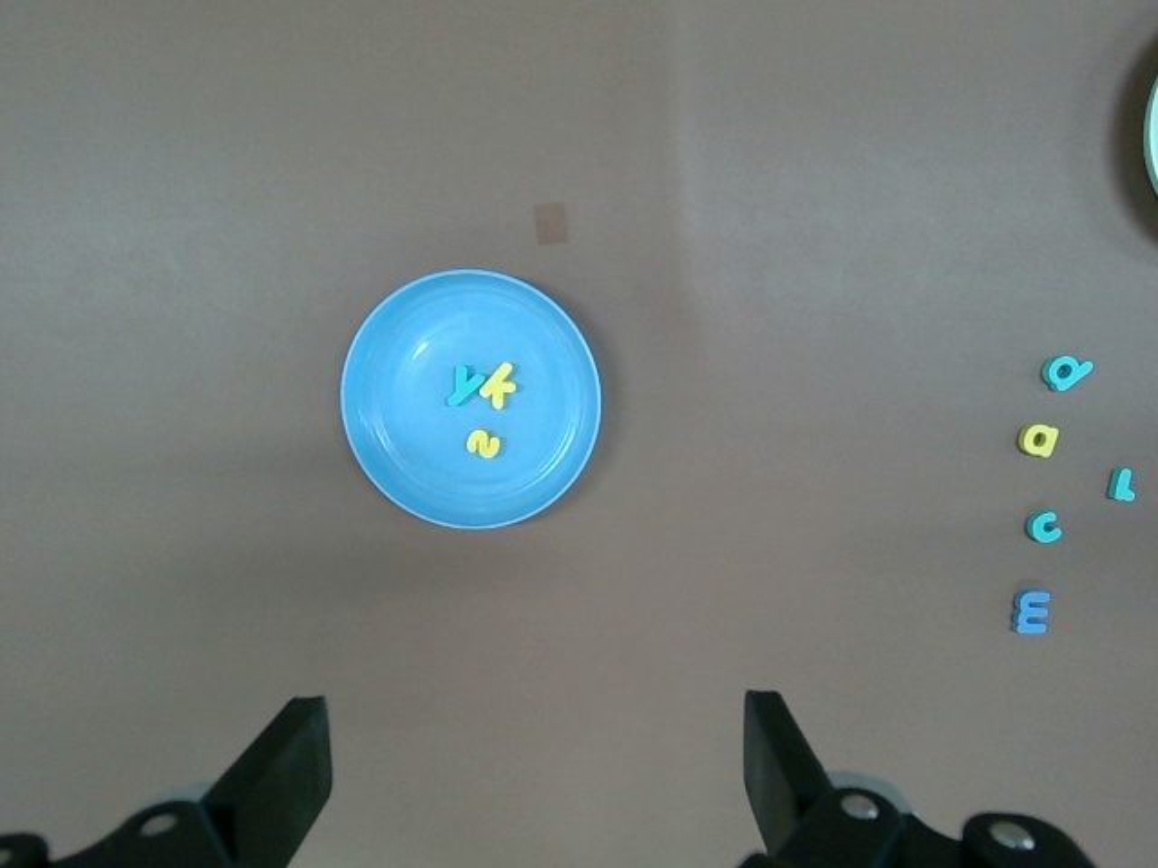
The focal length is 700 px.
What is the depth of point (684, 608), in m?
0.581
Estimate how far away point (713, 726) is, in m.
0.598
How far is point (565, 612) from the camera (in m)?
0.582
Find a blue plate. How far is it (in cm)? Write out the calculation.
Location: (473, 452)
Edges: (471, 270), (471, 528)
Size in the image = 528 - 270 = 258 px
Real size ≈ 19.8 cm
Distance from the camera = focal length * real size / size in the image = 700 * 19.8 / 258 = 53.7 cm
